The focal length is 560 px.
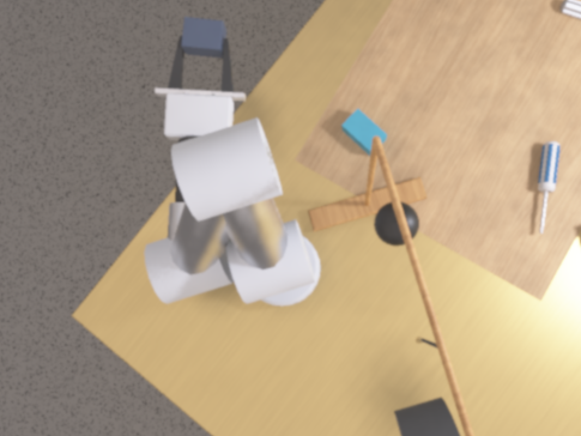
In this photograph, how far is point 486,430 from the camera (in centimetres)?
69.9

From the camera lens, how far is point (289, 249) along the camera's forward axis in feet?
1.987

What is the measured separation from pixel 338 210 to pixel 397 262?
10.7cm

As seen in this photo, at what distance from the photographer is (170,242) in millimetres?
652

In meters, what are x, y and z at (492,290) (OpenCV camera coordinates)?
(0.269, 0.096, 0.727)

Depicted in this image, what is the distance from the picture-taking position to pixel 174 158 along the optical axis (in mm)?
506

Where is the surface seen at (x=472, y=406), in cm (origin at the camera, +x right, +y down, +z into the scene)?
(23.6, 24.5, 70.6)

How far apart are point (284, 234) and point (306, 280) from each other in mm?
61

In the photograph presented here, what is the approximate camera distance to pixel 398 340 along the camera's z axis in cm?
73.0

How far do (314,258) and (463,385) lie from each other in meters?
0.255

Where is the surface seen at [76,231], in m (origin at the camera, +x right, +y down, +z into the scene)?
(-0.611, 0.040, 1.613)

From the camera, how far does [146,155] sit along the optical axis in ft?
5.342

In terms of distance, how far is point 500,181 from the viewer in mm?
749

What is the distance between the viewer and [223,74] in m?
0.683

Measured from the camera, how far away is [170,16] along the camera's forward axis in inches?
66.60

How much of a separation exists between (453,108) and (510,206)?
157 mm
